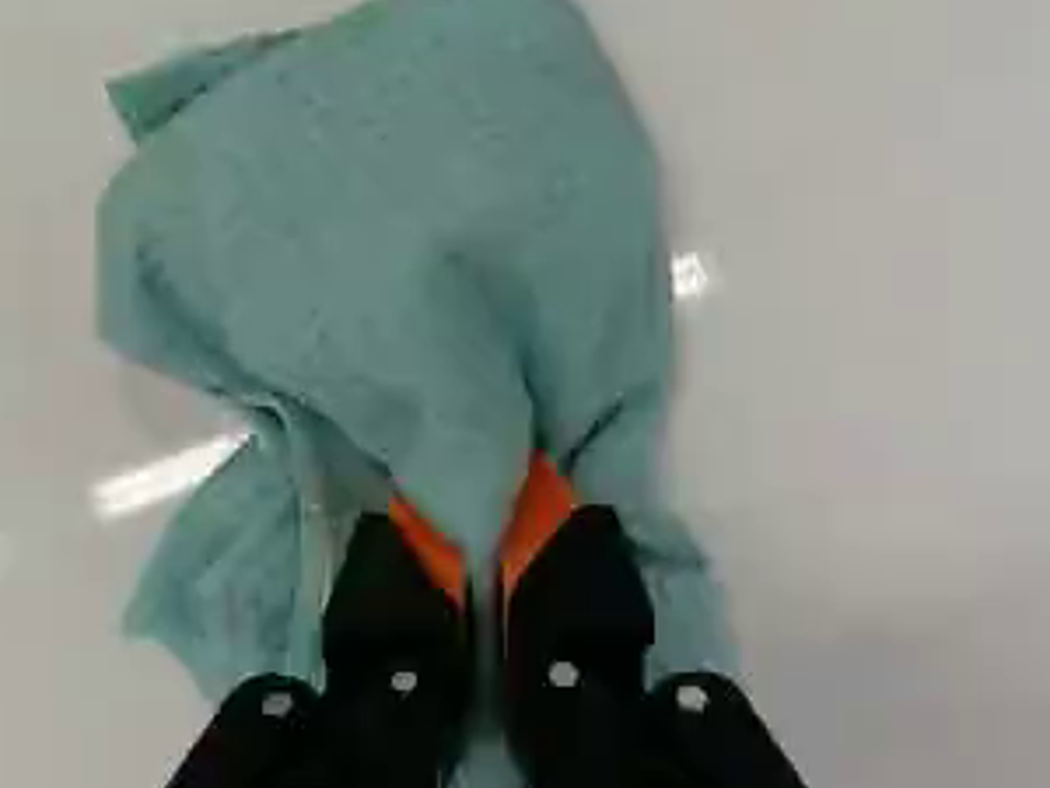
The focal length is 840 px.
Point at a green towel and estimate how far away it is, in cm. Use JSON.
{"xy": [379, 229], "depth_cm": 20.9}
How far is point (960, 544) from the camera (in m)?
0.189
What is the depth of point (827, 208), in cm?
20.6
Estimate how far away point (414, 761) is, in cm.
11.5
